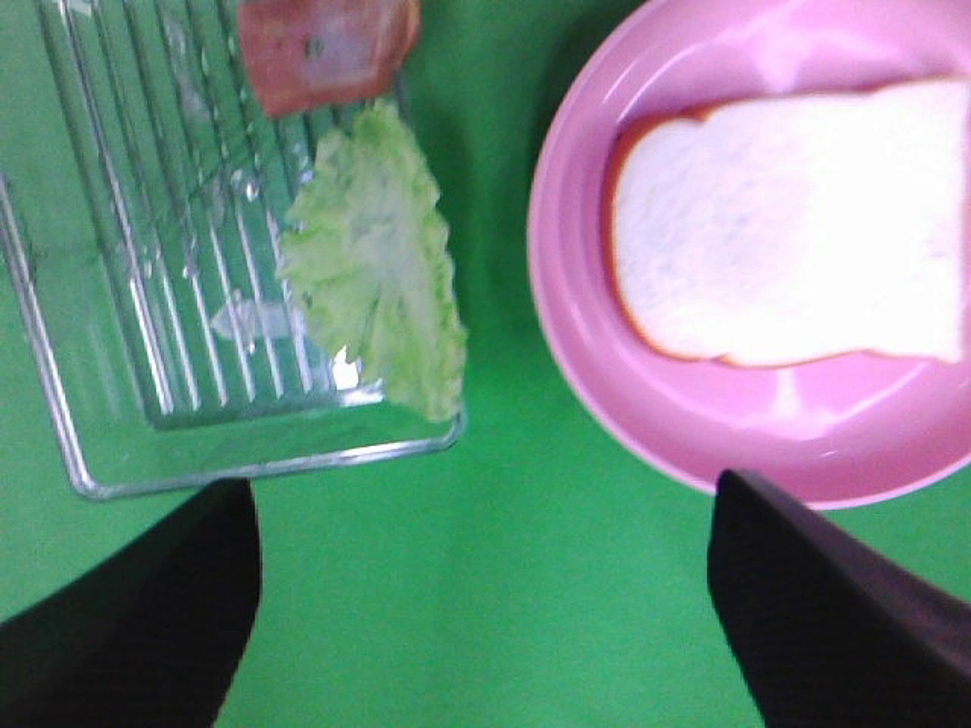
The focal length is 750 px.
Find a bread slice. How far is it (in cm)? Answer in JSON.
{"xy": [783, 231], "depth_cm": 26.9}
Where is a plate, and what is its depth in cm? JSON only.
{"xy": [854, 428], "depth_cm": 30.3}
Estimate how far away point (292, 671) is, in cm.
32.6
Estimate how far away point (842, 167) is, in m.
0.27
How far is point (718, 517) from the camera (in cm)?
11.7
